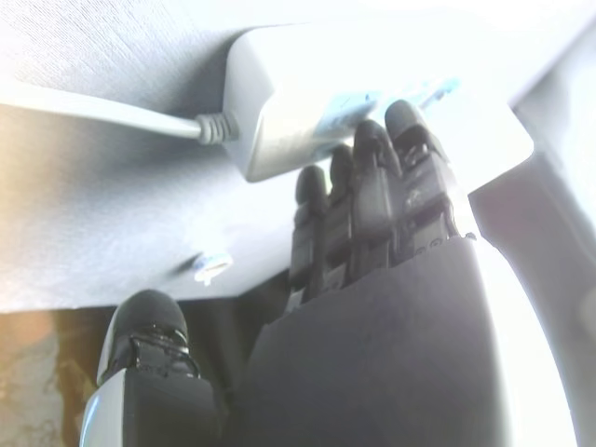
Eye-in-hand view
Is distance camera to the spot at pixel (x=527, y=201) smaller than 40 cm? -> No
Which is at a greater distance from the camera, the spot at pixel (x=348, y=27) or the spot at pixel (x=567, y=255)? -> The spot at pixel (x=567, y=255)
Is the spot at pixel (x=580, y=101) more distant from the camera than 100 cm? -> No
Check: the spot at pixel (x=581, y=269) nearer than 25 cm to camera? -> No
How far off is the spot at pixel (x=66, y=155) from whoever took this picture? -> 12.2 cm
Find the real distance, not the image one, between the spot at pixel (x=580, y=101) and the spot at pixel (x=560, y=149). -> 10.7 cm
